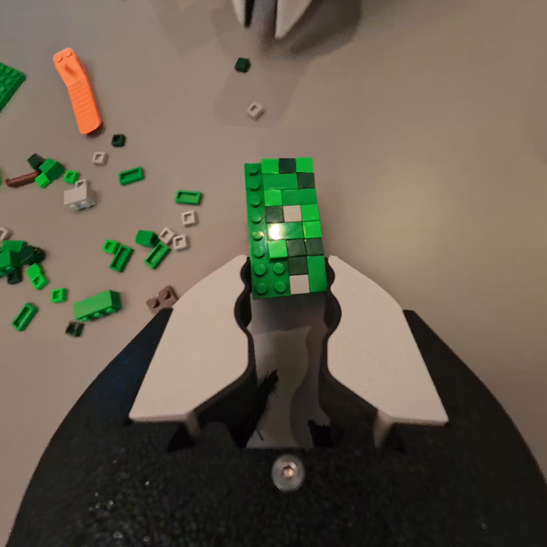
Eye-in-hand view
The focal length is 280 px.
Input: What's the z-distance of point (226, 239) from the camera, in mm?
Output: 165
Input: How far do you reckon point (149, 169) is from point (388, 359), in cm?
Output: 18.4
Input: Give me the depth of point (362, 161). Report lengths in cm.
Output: 15.9
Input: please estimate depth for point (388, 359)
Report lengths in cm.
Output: 7.4
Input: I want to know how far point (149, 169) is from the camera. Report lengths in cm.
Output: 18.8
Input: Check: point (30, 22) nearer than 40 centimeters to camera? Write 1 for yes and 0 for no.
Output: 1
